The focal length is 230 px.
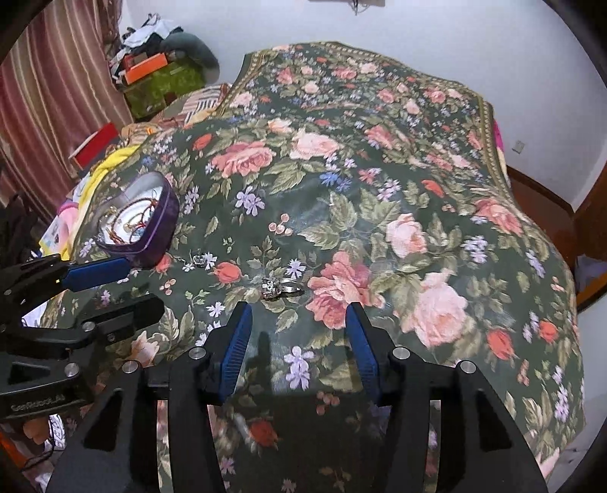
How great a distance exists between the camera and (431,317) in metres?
0.116

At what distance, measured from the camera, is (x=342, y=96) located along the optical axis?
416mm

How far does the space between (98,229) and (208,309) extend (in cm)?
15.4

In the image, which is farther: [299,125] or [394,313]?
[299,125]

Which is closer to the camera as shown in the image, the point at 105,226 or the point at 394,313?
the point at 394,313

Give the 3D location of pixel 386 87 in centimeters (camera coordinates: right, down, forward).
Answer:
(21.7, -39.0, 43.1)

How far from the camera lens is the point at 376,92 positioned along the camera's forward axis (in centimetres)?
42.4

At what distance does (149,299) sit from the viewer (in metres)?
0.098

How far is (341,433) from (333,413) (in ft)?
0.045

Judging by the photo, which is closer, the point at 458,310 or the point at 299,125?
the point at 458,310

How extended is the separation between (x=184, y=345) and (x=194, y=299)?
0.116 ft

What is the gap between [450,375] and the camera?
2.44 inches

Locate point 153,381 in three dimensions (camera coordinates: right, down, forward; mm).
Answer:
(-50, 45, 61)

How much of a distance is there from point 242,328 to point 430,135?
520mm

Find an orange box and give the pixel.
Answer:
(147,68)

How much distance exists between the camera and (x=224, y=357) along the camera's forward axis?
0.250 ft

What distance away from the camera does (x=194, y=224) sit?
19.5 centimetres

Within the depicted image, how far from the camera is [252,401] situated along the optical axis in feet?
0.395
